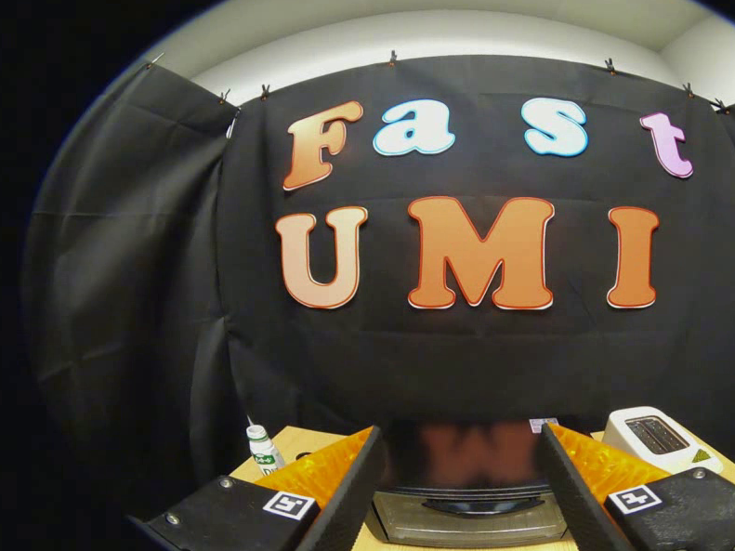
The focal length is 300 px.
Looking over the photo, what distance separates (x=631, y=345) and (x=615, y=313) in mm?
112

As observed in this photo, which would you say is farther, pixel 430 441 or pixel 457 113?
pixel 457 113

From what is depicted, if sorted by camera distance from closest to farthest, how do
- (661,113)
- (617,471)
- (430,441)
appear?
(617,471), (430,441), (661,113)

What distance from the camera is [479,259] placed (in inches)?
25.98

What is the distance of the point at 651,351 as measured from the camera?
49.6 cm

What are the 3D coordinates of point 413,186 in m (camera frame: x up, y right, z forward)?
(0.256, 0.104, 0.727)

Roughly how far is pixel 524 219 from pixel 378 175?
39.1 cm

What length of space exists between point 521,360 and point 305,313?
1.932 ft

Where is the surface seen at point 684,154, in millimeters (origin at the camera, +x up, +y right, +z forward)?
(477, 865, 450)

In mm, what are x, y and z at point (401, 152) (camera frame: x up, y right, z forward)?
(370, 69, 741)

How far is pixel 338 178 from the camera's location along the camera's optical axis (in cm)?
80.3

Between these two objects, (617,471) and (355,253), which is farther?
(355,253)

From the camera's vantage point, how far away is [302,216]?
0.841m

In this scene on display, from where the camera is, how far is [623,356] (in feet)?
1.731

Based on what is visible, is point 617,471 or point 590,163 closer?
point 617,471

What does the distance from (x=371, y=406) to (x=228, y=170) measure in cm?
96.8

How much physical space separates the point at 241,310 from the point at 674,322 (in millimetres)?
1260

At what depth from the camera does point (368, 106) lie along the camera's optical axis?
2.574 feet

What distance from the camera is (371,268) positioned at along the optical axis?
0.756 m

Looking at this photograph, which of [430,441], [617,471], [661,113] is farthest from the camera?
[661,113]

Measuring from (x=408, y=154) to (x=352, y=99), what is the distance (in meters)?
0.324

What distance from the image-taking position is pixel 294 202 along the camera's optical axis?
0.852 m

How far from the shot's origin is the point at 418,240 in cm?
71.4
